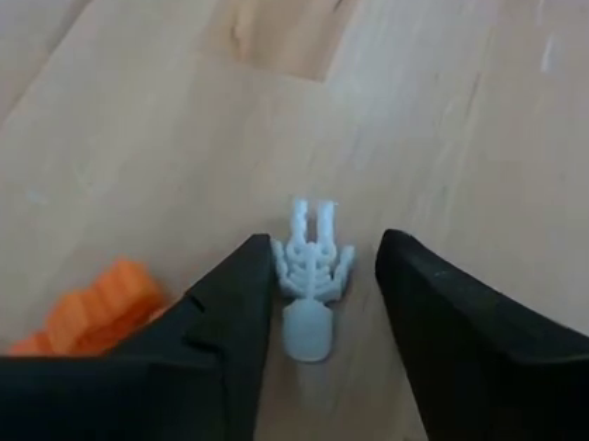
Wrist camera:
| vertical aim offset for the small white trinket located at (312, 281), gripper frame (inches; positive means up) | -0.1 |
